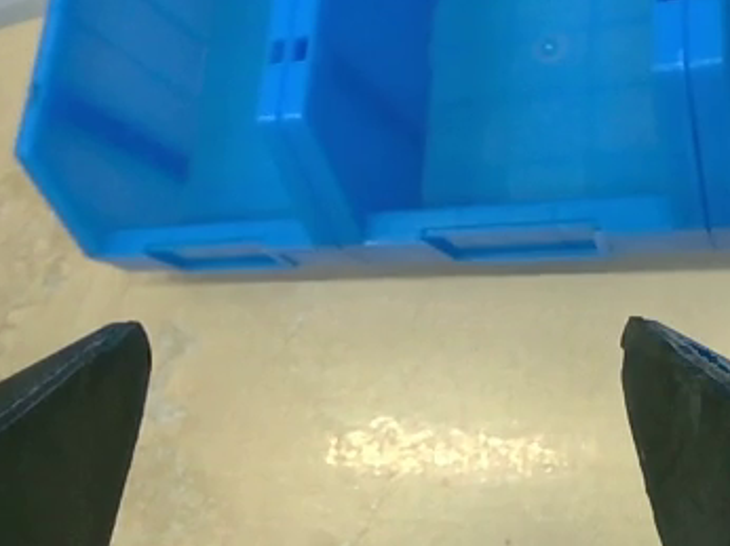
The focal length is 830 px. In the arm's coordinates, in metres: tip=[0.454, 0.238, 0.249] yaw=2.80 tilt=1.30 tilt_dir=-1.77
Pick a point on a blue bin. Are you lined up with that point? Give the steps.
Blue bin: at (477, 89)
Where the gripper would land, going straight down: (642, 475)
Offset right in the picture: about -0.057 m
Offset up in the picture: about 0.190 m
Picture right, in the arm's axes = (cos(yaw), sin(yaw)) = (cos(2.80), sin(2.80)) = (-0.942, 0.335)
Picture up, in the arm's axes = (-sin(yaw), cos(yaw)) = (-0.335, -0.942)
Move = offset right * picture right + offset up * picture up = -0.057 * (-0.942, 0.335) + 0.190 * (-0.335, -0.942) = (-0.010, -0.198) m
Target = tip + move = (0.454, 0.238) + (-0.010, -0.198) = (0.444, 0.040) m
Distance to move = sqrt((-0.010)^2 + (-0.198)^2) = 0.198 m
Lined up (within 0.02 m)? 0.198 >= 0.02, so no
